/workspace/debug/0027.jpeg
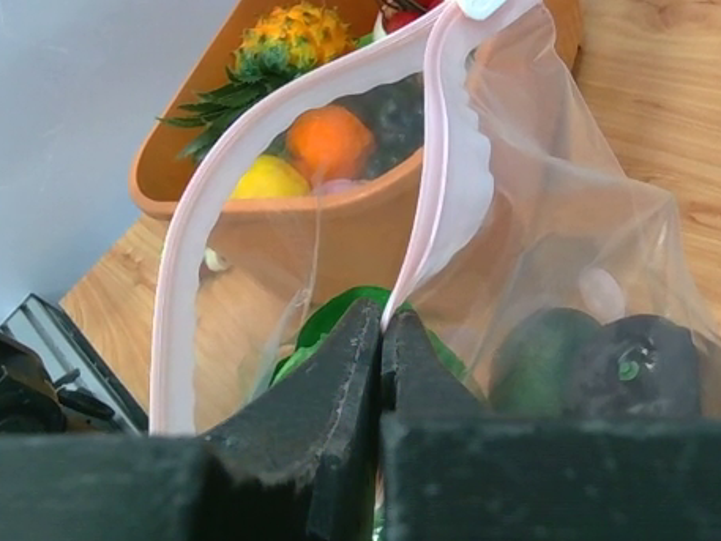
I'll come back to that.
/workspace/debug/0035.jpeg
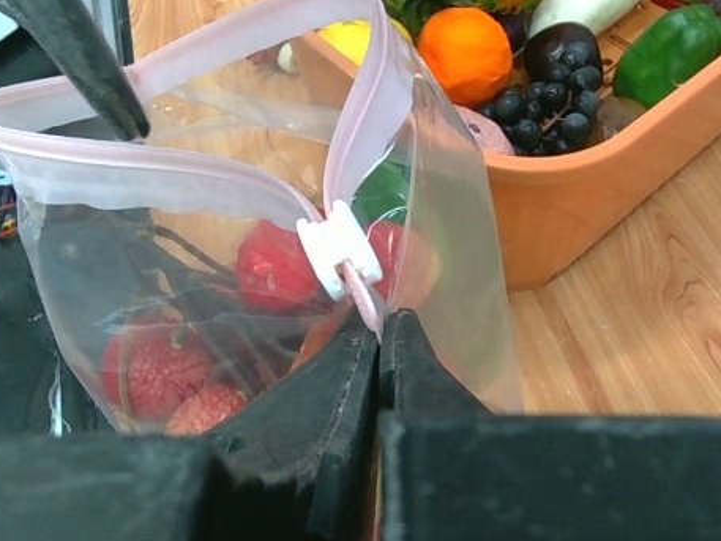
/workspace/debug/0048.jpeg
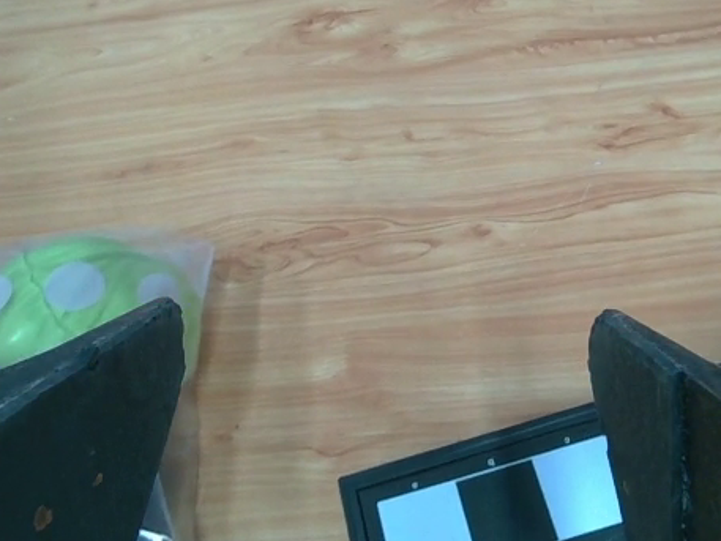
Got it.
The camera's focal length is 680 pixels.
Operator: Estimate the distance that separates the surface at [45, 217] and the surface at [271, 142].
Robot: 0.16m
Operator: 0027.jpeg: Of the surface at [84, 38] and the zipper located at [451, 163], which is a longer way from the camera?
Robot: The surface at [84, 38]
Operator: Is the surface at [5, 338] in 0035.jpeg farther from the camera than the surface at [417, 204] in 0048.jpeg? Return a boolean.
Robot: True
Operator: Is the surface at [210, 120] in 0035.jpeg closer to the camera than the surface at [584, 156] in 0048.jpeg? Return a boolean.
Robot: True
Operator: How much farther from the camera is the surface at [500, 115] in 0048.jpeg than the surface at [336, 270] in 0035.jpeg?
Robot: 0.30m
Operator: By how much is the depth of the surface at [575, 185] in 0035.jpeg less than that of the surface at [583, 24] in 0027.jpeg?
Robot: 0.25m
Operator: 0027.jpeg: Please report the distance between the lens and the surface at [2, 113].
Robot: 0.72m
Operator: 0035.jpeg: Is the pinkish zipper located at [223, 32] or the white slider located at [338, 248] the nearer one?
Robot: The white slider
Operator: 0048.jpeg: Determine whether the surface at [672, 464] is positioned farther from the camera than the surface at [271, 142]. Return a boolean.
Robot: False
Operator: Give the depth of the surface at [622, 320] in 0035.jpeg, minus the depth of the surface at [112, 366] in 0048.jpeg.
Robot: 0.34m
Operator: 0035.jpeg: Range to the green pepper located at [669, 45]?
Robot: 0.46m
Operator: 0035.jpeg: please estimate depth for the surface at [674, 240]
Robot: 0.49m
